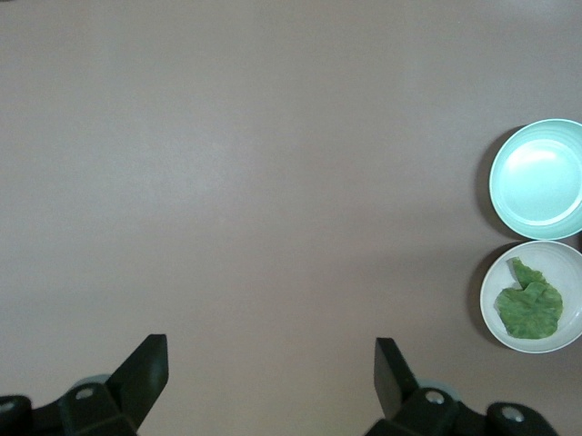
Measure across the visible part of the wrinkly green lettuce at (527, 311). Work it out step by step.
Physical span ≈ 11.6 cm
Edge pixels: (517, 337), (542, 275)
Span in the image = √((542 - 517)² + (337 - 275)²) = 67 px
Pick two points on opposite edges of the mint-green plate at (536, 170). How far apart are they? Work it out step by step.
Physical span ≈ 19.0 cm
Edge pixels: (535, 123), (535, 238)
Span in the image = 238 - 123 = 115 px
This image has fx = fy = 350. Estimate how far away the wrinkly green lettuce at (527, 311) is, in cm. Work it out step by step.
Distance = focal length × physical span / span in the image = 350 × 11.6 / 67 = 60.6 cm
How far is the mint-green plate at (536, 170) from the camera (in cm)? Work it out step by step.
Distance = focal length × physical span / span in the image = 350 × 19.0 / 115 = 57.8 cm
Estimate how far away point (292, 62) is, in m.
0.585
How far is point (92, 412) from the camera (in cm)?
9.7
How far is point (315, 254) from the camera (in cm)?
61.7
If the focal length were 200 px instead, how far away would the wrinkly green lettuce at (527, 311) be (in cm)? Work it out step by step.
Distance = focal length × physical span / span in the image = 200 × 11.6 / 67 = 34.6 cm
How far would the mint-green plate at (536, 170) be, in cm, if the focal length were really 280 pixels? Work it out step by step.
Distance = focal length × physical span / span in the image = 280 × 19.0 / 115 = 46.3 cm
